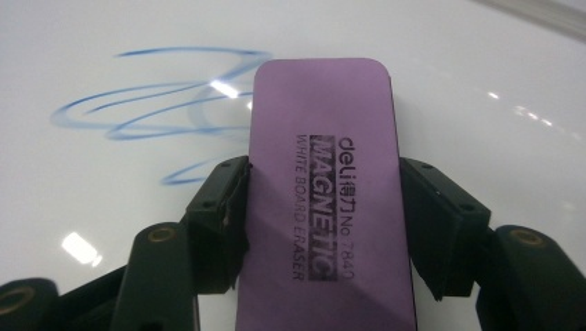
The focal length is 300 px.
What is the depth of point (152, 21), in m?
0.161
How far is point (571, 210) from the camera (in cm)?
12.1
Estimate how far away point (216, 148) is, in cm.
13.5
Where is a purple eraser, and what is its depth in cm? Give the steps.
Position in the image: (326, 272)
Opposite edges: (249, 195), (400, 195)
Size in the image = 400 - 249 = 151 px
Real size ≈ 4.3 cm
Distance from the camera = focal length * real size / size in the image = 300 * 4.3 / 151 = 8.5 cm
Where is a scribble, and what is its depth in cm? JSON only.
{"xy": [129, 112], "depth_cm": 14.3}
